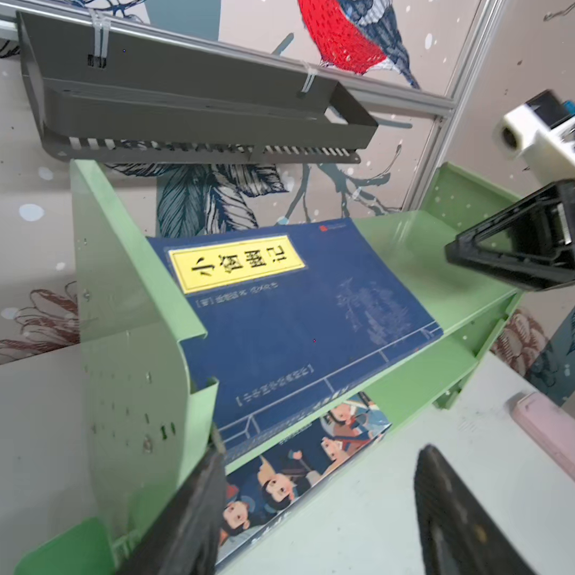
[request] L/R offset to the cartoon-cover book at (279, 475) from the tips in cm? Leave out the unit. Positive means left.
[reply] 3.2
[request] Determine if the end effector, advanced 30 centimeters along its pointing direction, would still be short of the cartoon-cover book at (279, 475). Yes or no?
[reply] no
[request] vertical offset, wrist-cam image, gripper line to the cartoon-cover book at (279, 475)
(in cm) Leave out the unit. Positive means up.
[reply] -21.6
